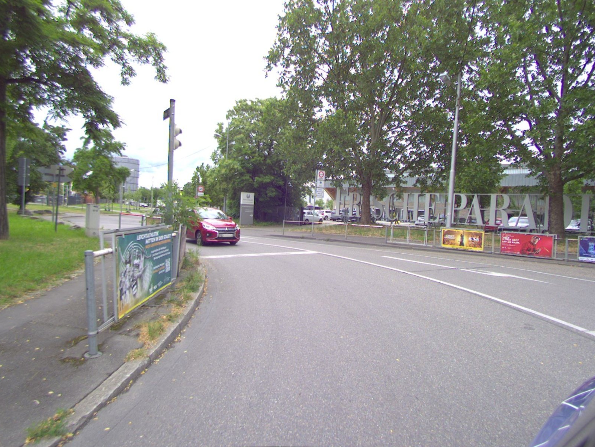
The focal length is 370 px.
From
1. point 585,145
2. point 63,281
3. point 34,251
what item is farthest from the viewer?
point 585,145

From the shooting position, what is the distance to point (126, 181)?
59.2 metres

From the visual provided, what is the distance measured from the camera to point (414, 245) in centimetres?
1891

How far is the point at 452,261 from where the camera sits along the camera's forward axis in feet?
38.0

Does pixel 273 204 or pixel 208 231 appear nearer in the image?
pixel 208 231

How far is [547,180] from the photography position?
825 inches

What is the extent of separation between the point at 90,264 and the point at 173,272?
266 centimetres

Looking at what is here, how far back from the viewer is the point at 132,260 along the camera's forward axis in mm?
4247

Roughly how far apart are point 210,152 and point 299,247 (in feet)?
94.6

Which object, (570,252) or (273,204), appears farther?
(273,204)

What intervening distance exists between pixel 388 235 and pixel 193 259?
16.8 m

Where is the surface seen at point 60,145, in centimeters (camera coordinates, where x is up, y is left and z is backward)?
(844, 2674, -4012)

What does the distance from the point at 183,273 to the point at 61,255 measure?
8.89 ft

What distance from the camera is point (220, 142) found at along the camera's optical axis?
38.7m

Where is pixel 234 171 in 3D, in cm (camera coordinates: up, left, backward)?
(467, 595, -3454)

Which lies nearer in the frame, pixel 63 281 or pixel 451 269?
pixel 63 281

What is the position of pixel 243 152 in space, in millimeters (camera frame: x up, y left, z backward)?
(6535, 5179, -35129)

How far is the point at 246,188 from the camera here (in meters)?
42.5

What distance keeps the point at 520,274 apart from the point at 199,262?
7.83 metres

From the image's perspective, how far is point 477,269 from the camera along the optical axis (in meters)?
9.99

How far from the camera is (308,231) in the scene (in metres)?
26.7

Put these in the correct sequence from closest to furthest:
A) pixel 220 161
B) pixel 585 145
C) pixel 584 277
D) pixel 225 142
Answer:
1. pixel 584 277
2. pixel 585 145
3. pixel 220 161
4. pixel 225 142

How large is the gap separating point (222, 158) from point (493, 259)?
29343 millimetres
